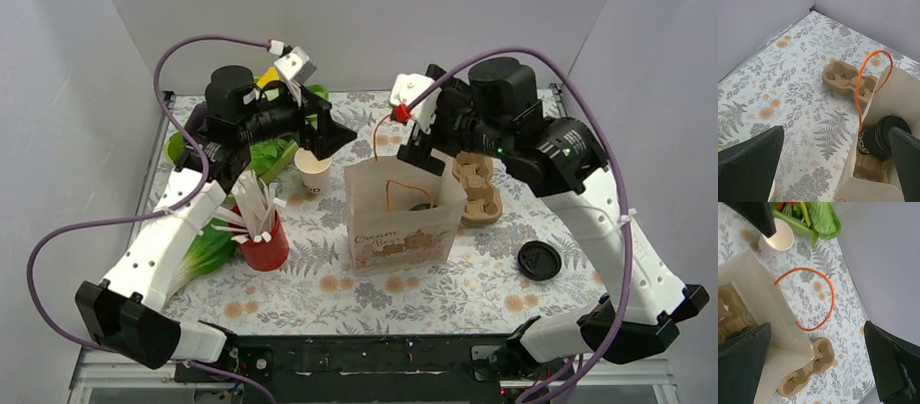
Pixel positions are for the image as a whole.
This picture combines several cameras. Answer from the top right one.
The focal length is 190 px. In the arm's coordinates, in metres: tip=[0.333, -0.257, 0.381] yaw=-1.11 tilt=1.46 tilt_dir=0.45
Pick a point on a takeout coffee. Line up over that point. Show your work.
Takeout coffee: pixel (878, 137)
Spot straight below the gripper: (819, 195)
Error right in the image ≈ 0.115 m
Error up in the image ≈ 0.098 m
Image right, in the arm's axes = (cos(yaw), sin(yaw)) = (cos(-1.11), sin(-1.11)) = (0.445, -0.896)
Image up, in the arm's axes = (-sin(yaw), cos(yaw)) = (0.896, 0.445)
Move = error right × image right + error up × image up = 0.115 × (0.445, -0.896) + 0.098 × (0.896, 0.445) = (0.139, -0.059) m
Target = tip + move = (0.333, -0.257) + (0.139, -0.059) = (0.472, -0.316) m
Length of the move = √(0.139² + (-0.059)²) = 0.151 m
Lined up already (within 0.02 m)? 0.151 ≥ 0.02, so no
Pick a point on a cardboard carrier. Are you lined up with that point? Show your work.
Cardboard carrier: pixel (872, 169)
Spot straight below the gripper: (819, 195)
Error right in the image ≈ 0.124 m
Error up in the image ≈ 0.056 m
Image right, in the arm's axes = (cos(yaw), sin(yaw)) = (cos(-1.11), sin(-1.11)) = (0.445, -0.896)
Image up, in the arm's axes = (-sin(yaw), cos(yaw)) = (0.896, 0.445)
Move = error right × image right + error up × image up = 0.124 × (0.445, -0.896) + 0.056 × (0.896, 0.445) = (0.105, -0.086) m
Target = tip + move = (0.333, -0.257) + (0.105, -0.086) = (0.438, -0.343) m
Length of the move = √(0.105² + (-0.086)²) = 0.136 m
Lined up (within 0.02 m)? 0.136 ≥ 0.02, so no
